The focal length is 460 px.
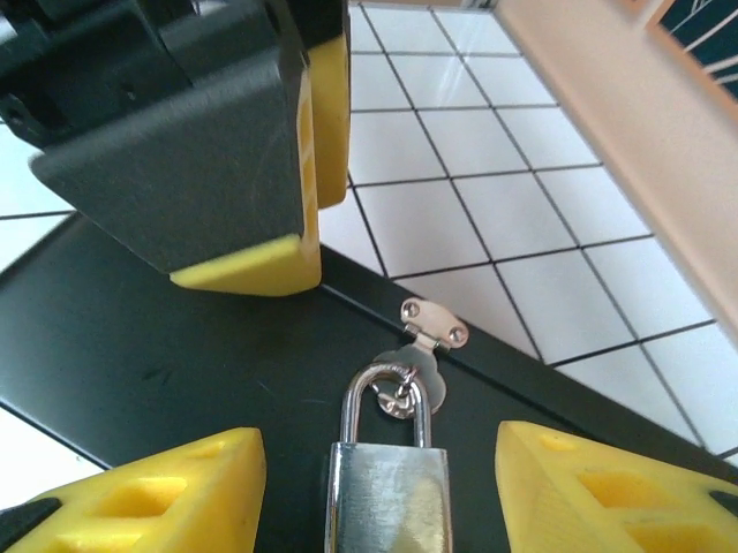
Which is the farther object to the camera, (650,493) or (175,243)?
(175,243)

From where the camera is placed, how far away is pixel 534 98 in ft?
1.812

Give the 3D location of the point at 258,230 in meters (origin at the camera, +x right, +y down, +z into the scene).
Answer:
(-0.024, -0.011, 0.100)

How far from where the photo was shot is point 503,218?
16.97 inches

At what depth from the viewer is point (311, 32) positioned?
0.496 feet

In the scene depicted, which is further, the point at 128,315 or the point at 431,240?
the point at 431,240

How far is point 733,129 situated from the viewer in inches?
16.60

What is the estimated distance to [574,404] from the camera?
0.457 ft

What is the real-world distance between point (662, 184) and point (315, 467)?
523 mm

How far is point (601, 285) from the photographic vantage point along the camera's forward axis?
0.413 m

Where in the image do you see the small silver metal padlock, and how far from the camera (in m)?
[388,507], 0.101 m

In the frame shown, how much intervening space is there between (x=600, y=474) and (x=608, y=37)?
606mm

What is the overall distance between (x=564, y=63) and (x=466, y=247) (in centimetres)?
35.6

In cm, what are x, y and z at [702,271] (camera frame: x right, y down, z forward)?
(33.7, -1.0, 45.4)

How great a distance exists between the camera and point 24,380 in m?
0.113

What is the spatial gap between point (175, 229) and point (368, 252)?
0.279 m

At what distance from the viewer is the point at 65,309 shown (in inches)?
4.87

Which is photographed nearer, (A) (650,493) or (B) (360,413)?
(A) (650,493)
